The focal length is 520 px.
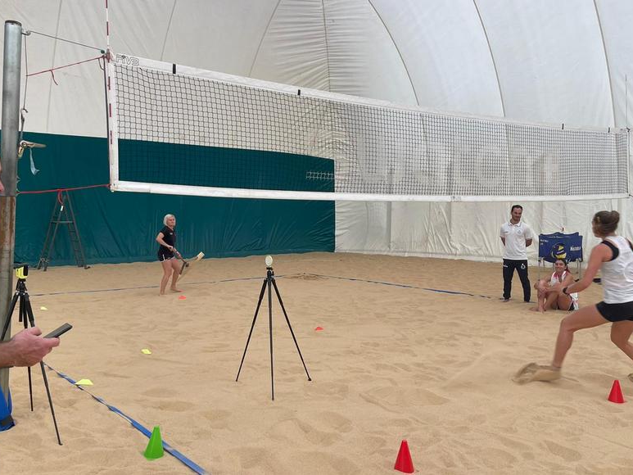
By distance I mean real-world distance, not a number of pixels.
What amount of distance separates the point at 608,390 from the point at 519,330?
2153 millimetres

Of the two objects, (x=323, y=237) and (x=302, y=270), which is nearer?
(x=302, y=270)

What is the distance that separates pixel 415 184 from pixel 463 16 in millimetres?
8472

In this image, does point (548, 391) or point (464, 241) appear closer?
point (548, 391)

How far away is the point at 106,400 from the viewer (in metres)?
3.87

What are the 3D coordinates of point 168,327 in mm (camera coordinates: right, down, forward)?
(-1826, 1114, 6384)

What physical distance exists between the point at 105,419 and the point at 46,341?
6.91 feet

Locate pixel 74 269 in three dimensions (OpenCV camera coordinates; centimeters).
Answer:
(-595, 79, 1263)

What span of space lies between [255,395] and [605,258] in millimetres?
2967

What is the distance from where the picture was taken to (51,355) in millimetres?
5029

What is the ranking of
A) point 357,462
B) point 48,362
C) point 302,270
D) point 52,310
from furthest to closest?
point 302,270 → point 52,310 → point 48,362 → point 357,462

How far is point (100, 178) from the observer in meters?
14.1

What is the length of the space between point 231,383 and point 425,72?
42.0 feet

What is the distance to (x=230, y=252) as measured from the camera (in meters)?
16.5

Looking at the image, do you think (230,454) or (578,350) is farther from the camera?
(578,350)

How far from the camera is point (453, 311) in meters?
7.58

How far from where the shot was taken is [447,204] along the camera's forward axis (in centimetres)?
1548

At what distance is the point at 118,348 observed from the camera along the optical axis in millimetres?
5384

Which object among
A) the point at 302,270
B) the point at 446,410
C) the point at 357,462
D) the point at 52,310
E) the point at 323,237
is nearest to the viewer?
the point at 357,462

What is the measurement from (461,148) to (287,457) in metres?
6.42

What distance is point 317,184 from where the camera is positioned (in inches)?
701

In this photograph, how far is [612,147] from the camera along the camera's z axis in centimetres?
846

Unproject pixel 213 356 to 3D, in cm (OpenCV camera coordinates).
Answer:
(-102, 118, 514)
